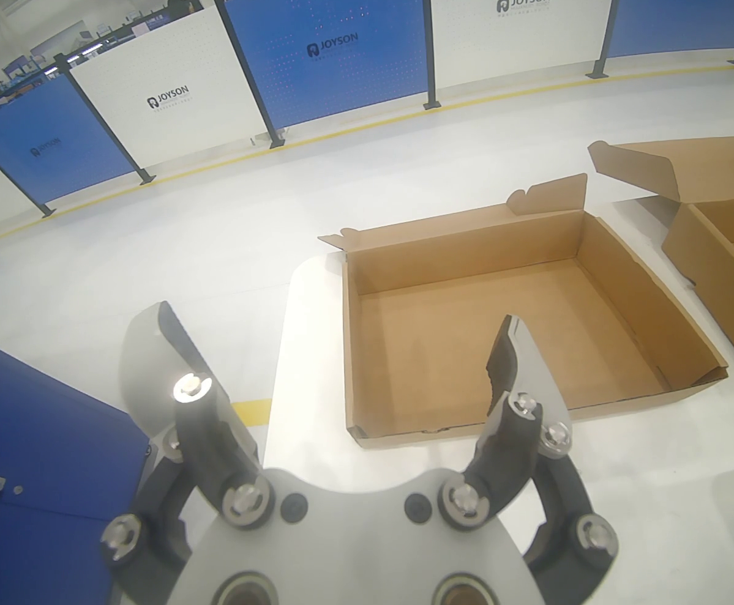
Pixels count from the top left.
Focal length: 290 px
I want to know how far point (79, 517) is from the camera. Roughly 780 millimeters.
Is point (622, 567) nearer to the point the photo was taken from than point (669, 439)? (yes/no) Yes.
Now find how far point (231, 12) is from point (194, 322). Roughly 2347 millimeters.
what is distance of point (455, 295) to the camera Roughly 394 millimeters.
